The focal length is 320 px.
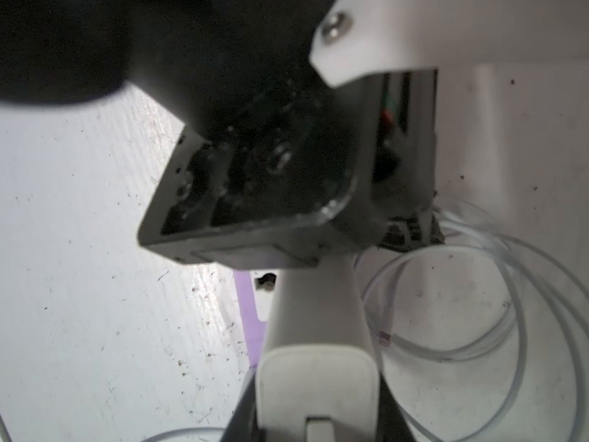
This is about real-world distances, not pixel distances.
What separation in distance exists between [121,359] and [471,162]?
0.215m

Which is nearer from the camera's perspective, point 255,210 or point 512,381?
point 255,210

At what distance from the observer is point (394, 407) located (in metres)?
0.077

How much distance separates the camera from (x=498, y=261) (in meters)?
0.165

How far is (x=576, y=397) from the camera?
180mm

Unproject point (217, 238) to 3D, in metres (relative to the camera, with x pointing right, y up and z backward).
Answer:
(-0.015, -0.003, -0.065)

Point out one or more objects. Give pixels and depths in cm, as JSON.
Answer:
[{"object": "white plug", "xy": [315, 388], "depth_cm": 7.3}]

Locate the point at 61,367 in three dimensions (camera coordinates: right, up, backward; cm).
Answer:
(-13.1, -7.7, -19.9)

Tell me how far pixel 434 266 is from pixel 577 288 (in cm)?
7.9

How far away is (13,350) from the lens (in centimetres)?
19.8

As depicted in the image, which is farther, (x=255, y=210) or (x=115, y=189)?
(x=115, y=189)

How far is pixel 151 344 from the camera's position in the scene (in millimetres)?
191

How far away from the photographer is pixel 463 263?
166 millimetres

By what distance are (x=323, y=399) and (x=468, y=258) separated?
12.7cm

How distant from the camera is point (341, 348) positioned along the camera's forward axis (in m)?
0.071

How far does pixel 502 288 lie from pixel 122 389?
0.219 m

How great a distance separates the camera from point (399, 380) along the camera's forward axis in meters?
0.184

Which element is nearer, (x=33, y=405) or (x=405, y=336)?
(x=405, y=336)
